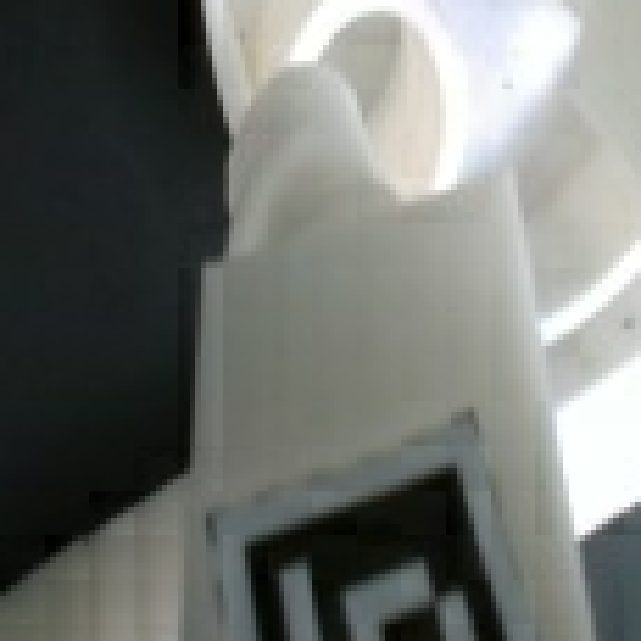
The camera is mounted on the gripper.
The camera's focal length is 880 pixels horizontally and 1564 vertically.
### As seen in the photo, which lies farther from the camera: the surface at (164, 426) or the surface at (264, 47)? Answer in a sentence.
Of the surface at (164, 426) and the surface at (264, 47), the more distant from the viewpoint is the surface at (164, 426).

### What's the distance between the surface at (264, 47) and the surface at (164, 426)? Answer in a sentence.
The surface at (264, 47) and the surface at (164, 426) are 57 mm apart.

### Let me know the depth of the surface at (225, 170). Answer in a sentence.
The camera's distance to the surface at (225, 170) comes out to 172 mm.

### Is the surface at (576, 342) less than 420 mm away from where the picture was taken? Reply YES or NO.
YES

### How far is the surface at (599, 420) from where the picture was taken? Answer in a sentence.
Seen from the camera, the surface at (599, 420) lies at a depth of 173 mm.

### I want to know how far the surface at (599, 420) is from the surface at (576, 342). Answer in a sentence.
The real-world distance between the surface at (599, 420) and the surface at (576, 342) is approximately 10 mm.

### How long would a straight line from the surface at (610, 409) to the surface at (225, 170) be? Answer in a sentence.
The estimated distance from the surface at (225, 170) to the surface at (610, 409) is 80 mm.

